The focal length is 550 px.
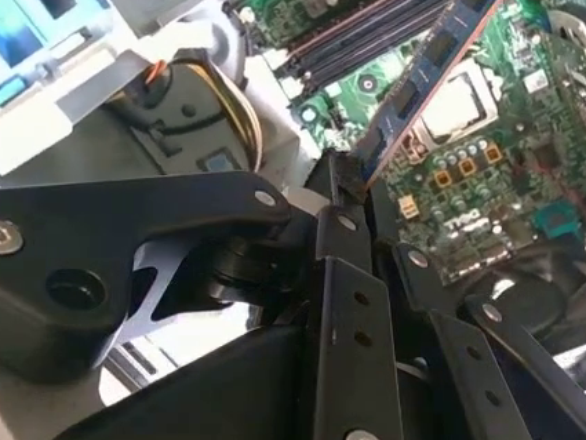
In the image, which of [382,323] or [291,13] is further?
[291,13]

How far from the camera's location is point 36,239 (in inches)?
2.95

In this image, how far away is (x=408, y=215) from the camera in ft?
1.254

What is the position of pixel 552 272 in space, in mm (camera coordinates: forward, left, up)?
(315, -155, -31)

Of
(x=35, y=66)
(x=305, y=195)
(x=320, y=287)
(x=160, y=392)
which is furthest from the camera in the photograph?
(x=35, y=66)

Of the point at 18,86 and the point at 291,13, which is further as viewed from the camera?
the point at 291,13

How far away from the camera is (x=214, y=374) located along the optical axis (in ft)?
0.239

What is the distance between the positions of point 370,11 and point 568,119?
0.497ft

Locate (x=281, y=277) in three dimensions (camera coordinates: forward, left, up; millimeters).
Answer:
(113, 2, -12)

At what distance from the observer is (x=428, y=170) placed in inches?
14.65

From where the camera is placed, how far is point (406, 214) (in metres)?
0.383

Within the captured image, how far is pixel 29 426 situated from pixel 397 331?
2.52 inches

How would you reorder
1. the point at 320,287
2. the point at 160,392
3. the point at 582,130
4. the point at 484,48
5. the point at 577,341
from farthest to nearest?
the point at 582,130
the point at 484,48
the point at 577,341
the point at 320,287
the point at 160,392

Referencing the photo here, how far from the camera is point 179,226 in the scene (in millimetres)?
92

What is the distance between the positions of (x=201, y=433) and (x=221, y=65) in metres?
0.321

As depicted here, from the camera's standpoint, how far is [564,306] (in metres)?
0.290

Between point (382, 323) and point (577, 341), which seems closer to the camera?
point (382, 323)

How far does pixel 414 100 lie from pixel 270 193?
2.14 inches

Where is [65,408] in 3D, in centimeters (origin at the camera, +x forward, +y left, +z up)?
(6.7, 2.7, -2.3)

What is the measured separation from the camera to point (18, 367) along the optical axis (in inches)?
2.68

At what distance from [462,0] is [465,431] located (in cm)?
11.3

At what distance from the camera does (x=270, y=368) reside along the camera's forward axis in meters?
0.078

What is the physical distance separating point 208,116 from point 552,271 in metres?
0.242
